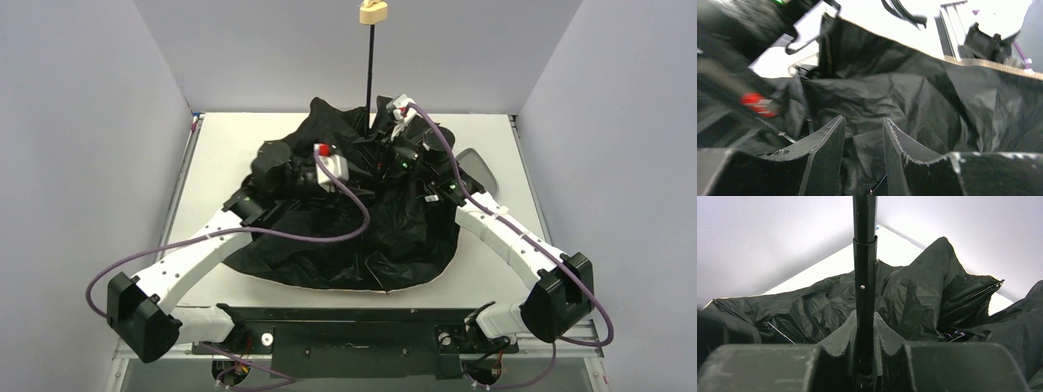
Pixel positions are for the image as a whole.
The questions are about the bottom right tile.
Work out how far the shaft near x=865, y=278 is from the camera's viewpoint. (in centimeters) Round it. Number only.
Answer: 9
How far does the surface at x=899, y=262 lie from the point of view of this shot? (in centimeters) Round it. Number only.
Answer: 66
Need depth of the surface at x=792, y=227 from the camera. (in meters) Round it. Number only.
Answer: 0.64
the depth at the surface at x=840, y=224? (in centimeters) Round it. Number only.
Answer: 76
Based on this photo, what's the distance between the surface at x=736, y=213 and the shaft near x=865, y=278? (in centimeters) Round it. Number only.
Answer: 64
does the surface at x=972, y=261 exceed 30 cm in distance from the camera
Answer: yes
